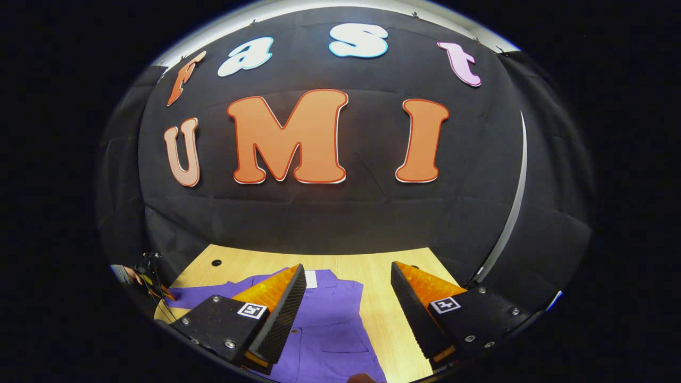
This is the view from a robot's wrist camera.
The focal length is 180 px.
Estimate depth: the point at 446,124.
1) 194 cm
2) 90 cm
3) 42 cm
3) 42 cm
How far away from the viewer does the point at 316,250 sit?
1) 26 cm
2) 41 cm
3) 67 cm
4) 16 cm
3) 67 cm
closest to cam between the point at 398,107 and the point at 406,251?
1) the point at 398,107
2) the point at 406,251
1) the point at 398,107
